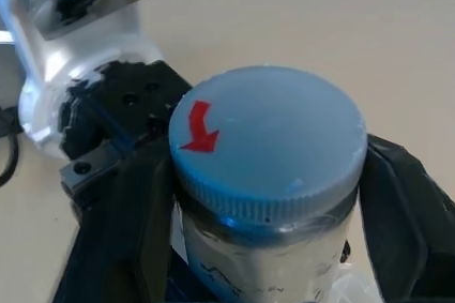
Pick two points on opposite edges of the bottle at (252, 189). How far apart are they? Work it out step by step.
Actual size ~ 5.0 cm
Endpoints: (177, 173), (351, 211)
Size in pixels = sqrt((351 - 177)**2 + (211 - 173)**2) = 178 px
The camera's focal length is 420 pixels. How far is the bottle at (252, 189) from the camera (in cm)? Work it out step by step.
Distance from the camera = focal length * actual size / size in pixels = 420 * 5.0 / 178 = 11.8 cm
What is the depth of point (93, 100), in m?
0.17
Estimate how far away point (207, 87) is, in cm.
13.2
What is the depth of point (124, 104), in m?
0.17
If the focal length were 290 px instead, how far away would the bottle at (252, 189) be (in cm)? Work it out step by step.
Distance from the camera = focal length * actual size / size in pixels = 290 * 5.0 / 178 = 8.1 cm
